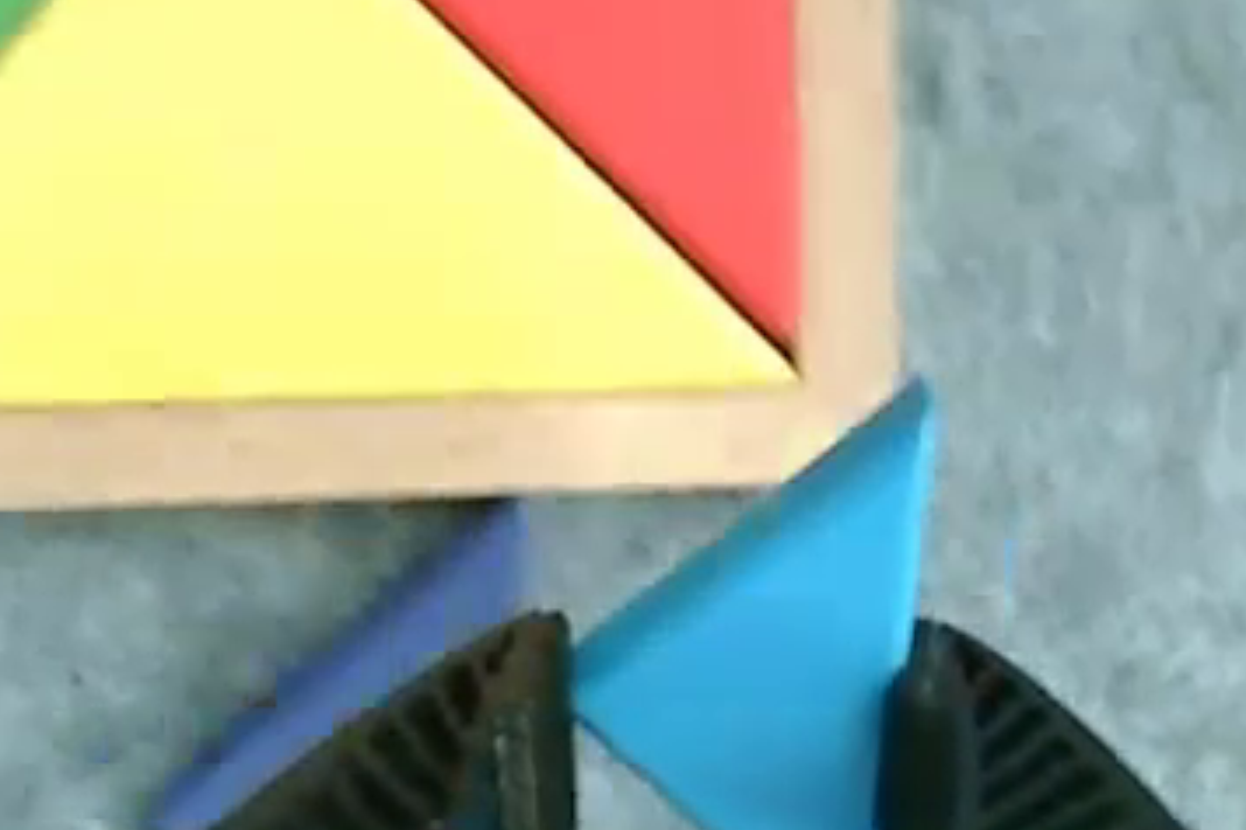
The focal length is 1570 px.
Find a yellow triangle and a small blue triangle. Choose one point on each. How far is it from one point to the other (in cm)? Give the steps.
Yellow triangle: pixel (236, 180), depth ≈ 13.7 cm
Small blue triangle: pixel (463, 590), depth ≈ 14.8 cm
Difference across the image ≈ 4.1 cm
Depth difference = 14.8 - 13.7 = 1.1 cm
Total distance = sqrt(difference across the image^2 + depth difference^2) = sqrt(4.1^2 + 1.1^2) = 4.2 cm
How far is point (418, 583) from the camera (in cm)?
15.0
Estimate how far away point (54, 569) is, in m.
0.15
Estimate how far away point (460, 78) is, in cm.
13.8
